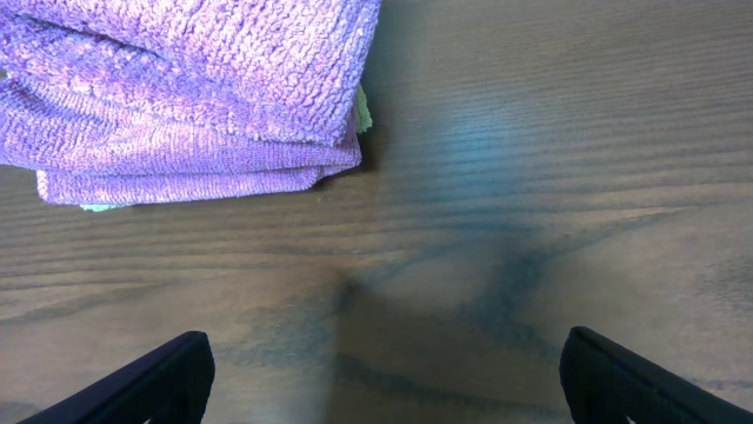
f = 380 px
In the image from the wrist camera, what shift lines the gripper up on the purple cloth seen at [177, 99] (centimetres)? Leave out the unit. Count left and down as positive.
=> 7.6, -4.7
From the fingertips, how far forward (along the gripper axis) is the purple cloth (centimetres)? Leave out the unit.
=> 7.7
